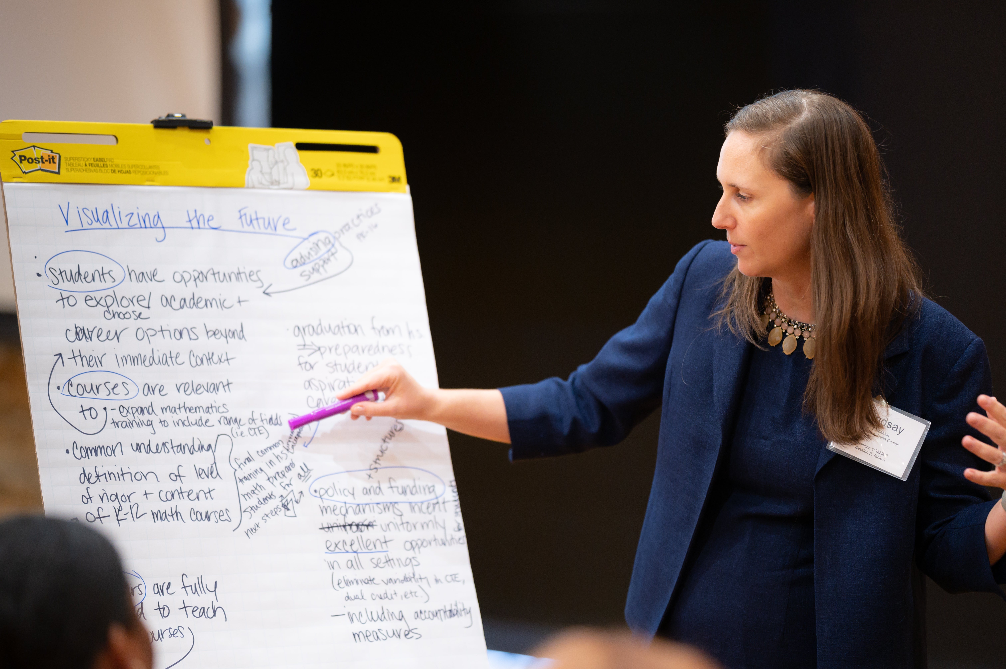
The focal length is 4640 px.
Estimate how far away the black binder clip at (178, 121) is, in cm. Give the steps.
Opposite edges: (151, 120), (213, 122)
Physical span ≈ 9.5 cm
Span in the image = √((213 - 151)² + (122 - 120)²) = 62 px
Depth = focal length · physical span / span in the image = 4640 · 9.5 / 62 = 711.0 cm
